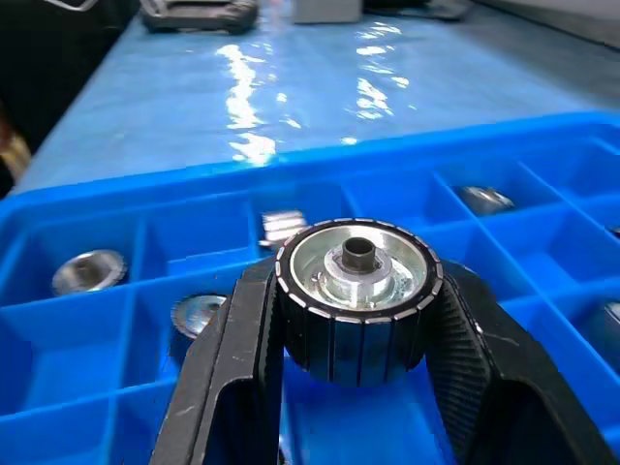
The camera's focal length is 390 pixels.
Distance, the blue tray at (556,178) to the faceted metal roller at (360,281), in millimeters? Answer: About 210 millimeters
Give me the range from the camera to the faceted metal roller at (360,281). [millimeters] Answer: About 78 millimeters
The faceted metal roller at (360,281) — how wide is it in reality, in millimeters? Answer: About 31 millimeters
